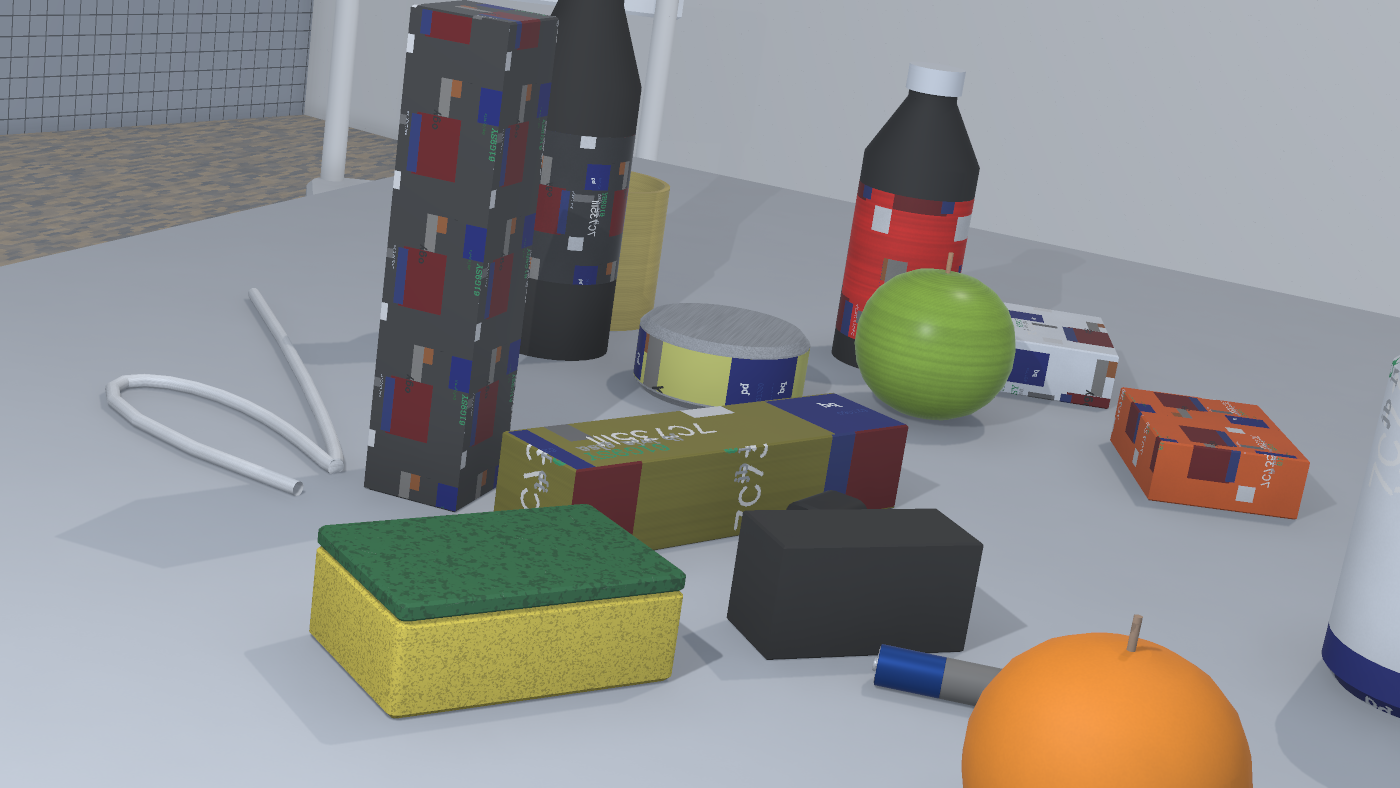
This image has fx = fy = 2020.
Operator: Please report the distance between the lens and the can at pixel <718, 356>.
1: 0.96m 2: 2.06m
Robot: 1
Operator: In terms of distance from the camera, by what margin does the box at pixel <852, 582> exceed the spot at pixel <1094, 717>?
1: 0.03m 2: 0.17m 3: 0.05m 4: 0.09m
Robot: 2
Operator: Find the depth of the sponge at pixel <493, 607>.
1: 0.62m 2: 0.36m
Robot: 1
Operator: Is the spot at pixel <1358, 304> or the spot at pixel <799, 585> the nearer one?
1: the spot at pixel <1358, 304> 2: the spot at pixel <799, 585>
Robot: 2
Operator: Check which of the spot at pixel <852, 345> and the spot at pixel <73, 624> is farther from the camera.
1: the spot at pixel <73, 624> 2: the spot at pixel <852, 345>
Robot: 2
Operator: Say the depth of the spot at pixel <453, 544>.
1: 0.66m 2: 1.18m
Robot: 1
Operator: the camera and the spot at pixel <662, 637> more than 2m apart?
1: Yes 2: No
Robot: 2
